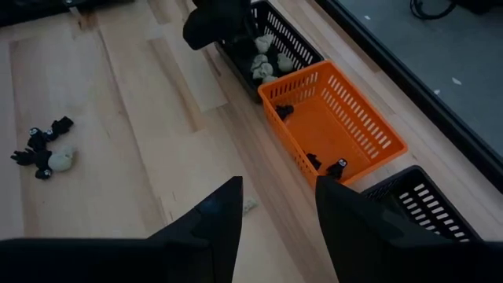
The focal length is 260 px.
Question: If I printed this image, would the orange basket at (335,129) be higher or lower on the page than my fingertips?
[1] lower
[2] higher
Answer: [2] higher

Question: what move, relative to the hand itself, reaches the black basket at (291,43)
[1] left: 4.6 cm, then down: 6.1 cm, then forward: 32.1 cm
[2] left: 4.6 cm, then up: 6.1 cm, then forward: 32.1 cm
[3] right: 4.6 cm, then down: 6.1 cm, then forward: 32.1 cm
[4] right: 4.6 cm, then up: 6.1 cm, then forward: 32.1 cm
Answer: [4] right: 4.6 cm, then up: 6.1 cm, then forward: 32.1 cm

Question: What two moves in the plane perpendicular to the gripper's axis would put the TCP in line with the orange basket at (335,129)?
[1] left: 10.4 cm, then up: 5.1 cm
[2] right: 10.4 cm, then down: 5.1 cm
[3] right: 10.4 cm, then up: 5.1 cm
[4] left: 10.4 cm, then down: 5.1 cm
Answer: [2] right: 10.4 cm, then down: 5.1 cm

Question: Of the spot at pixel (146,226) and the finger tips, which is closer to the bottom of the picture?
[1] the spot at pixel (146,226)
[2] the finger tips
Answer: [1] the spot at pixel (146,226)

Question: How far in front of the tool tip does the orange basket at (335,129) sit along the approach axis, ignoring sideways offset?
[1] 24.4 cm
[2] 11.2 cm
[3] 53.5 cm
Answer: [1] 24.4 cm

